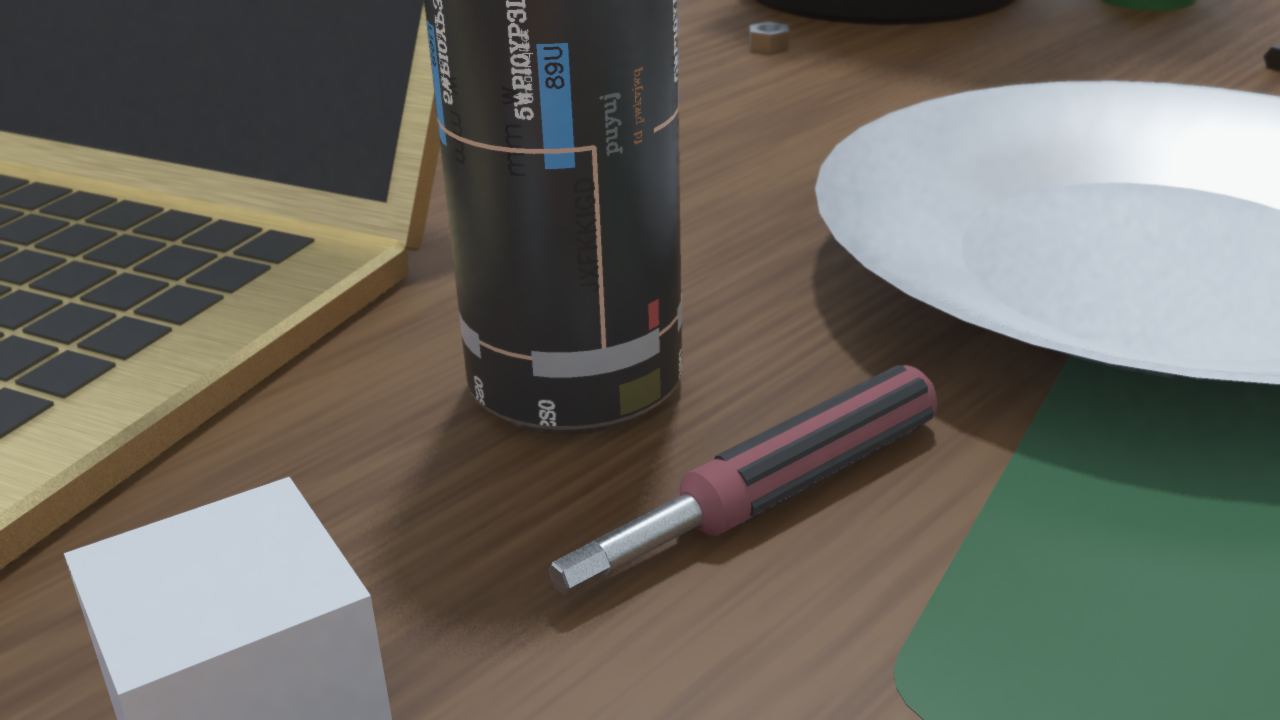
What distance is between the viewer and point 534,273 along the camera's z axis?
280 millimetres

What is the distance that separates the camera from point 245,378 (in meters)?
0.321

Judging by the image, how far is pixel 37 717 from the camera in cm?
23.2

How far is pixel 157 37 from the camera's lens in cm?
40.9

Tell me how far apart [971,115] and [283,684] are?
30.7cm

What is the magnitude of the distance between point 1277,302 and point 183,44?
0.326 m

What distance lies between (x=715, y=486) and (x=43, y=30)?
30.0 cm

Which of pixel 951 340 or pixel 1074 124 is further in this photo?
pixel 1074 124

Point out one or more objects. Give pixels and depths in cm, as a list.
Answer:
- nut (769, 38): 54.6 cm

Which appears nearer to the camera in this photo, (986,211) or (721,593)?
(721,593)

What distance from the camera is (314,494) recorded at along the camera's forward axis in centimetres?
28.7

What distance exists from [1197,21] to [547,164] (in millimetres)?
418

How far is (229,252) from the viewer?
14.49 inches

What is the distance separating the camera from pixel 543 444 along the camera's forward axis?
0.990ft

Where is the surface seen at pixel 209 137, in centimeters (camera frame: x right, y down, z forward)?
(-13.2, -6.8, 40.0)

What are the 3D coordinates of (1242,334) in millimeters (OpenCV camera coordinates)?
(151, -6, 327)

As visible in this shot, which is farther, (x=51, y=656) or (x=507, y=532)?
(x=507, y=532)

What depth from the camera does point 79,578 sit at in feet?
0.674
